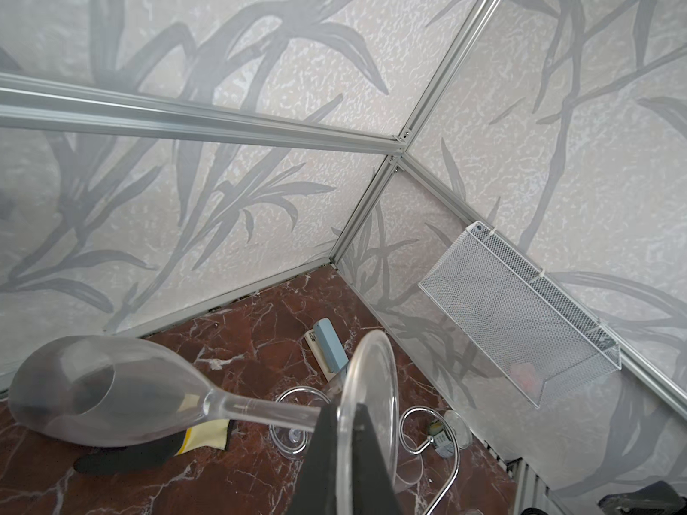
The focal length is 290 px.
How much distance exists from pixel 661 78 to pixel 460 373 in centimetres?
69.8

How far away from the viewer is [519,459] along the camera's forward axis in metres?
0.750

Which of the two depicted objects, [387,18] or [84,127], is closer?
[84,127]

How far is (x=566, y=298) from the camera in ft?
1.918

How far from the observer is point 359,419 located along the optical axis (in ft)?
0.275

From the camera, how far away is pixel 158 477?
40.8cm

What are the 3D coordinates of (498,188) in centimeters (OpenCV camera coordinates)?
(35.5, -14.7, 65.5)

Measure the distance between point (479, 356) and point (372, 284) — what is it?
35.4cm

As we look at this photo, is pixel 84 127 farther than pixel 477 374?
No

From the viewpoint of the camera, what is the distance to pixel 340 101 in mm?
520

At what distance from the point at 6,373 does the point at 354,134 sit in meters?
0.644

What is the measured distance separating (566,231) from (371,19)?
53.5cm

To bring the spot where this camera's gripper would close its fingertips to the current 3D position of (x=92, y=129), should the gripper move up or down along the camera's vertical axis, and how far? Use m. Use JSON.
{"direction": "up", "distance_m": 0.166}

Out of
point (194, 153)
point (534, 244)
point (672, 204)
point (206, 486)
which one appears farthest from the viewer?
point (534, 244)

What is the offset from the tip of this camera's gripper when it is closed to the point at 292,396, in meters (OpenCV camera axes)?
(-0.100, 0.206, 0.479)

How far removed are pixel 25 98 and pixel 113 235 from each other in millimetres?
197

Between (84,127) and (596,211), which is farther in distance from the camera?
(596,211)

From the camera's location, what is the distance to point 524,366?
0.627m

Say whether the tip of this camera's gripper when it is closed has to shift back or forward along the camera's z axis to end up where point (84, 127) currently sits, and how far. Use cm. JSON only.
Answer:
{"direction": "forward", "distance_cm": 17.4}

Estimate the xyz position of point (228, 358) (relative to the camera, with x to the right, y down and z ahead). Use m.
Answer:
(-0.223, 0.182, 0.564)

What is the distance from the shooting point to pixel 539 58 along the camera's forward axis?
1.845 feet

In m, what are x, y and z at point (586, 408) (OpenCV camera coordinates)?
(0.541, 0.314, 0.637)

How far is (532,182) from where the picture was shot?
2.010 ft

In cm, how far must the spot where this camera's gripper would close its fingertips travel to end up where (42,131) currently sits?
37.1

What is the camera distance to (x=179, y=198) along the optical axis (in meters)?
0.429

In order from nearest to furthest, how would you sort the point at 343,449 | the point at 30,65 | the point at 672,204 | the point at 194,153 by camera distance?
the point at 343,449, the point at 30,65, the point at 194,153, the point at 672,204

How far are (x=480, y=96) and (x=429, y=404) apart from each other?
0.690 meters
